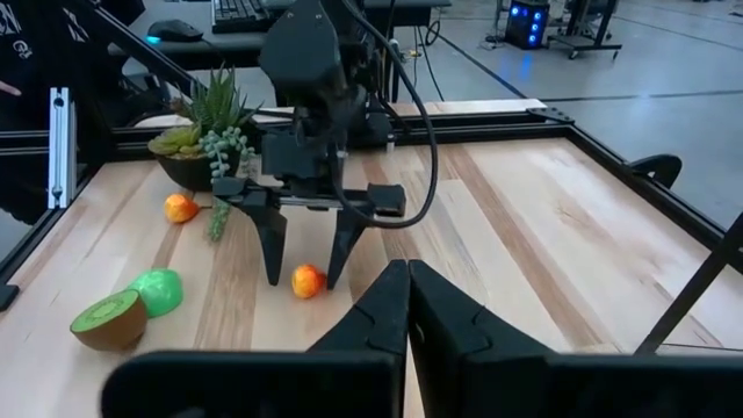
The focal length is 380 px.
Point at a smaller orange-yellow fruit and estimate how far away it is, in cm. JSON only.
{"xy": [308, 278], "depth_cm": 34.1}
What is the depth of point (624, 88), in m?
3.612
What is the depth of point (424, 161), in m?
0.563
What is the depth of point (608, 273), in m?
0.384
